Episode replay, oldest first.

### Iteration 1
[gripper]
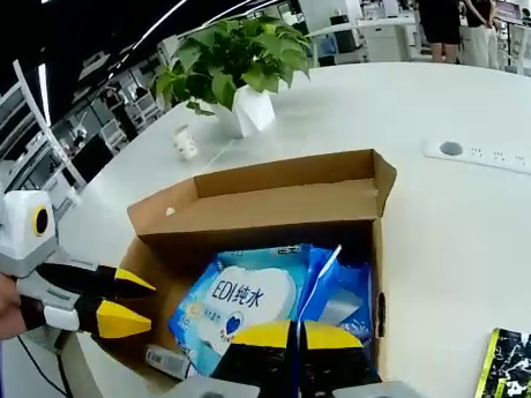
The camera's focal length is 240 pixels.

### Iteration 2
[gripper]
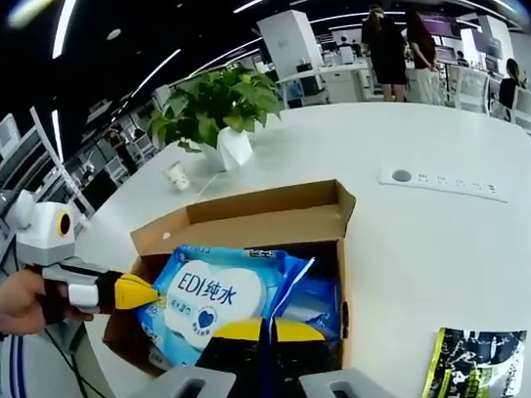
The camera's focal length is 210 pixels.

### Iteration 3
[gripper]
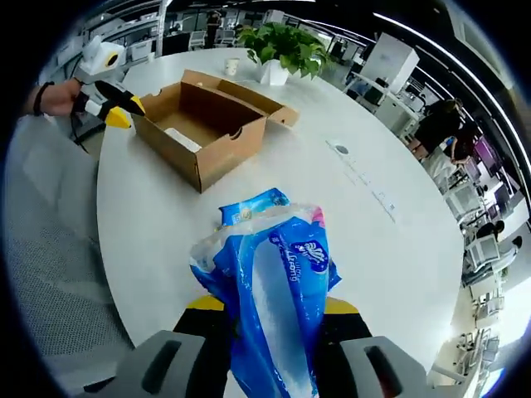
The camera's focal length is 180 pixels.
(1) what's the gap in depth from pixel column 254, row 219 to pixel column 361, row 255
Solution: 0.192 m
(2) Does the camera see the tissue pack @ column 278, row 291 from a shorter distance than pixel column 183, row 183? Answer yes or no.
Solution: yes
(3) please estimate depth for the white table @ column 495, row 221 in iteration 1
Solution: 0.192 m
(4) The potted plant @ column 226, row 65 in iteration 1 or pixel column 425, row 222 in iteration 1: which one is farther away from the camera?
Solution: the potted plant @ column 226, row 65 in iteration 1
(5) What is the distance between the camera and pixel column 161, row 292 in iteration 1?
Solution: 0.300 m
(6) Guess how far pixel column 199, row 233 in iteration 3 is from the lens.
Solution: 0.243 m
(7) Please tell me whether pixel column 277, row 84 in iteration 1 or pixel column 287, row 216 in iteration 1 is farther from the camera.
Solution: pixel column 277, row 84 in iteration 1
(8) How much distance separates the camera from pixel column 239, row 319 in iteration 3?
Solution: 0.070 m
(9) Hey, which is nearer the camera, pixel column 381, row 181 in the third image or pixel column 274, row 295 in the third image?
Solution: pixel column 274, row 295 in the third image
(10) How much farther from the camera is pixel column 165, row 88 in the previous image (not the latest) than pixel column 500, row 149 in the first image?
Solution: 4.684 m
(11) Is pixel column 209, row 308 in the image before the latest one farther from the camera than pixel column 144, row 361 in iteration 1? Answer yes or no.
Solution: no
